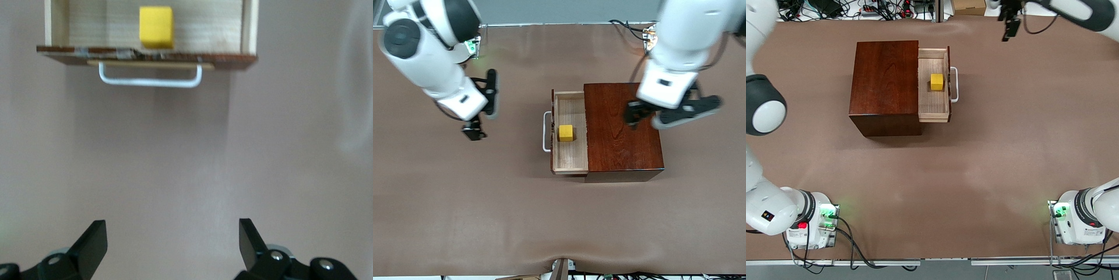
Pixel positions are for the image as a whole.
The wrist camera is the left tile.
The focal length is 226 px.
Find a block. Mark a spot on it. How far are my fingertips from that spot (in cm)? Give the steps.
Where the fingertips would meet: at (173, 223), depth ≈ 16.4 cm
Block: at (157, 26), depth ≈ 33.6 cm
Forward = object depth − fingertip depth = 33.6 − 16.4 = 17.2 cm
Right of the fingertips ≈ -3.5 cm
Down from the fingertips ≈ -23.1 cm
Distance = √(forward² + right² + down²) = √(17.2² + (-3.5)² + (-23.1)²) = 29.0 cm
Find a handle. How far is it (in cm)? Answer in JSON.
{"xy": [150, 81], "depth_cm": 35.6}
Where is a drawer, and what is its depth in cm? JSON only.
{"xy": [204, 20], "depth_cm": 38.2}
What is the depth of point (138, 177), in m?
0.512
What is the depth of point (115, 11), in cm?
38.5
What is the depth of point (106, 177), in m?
0.514
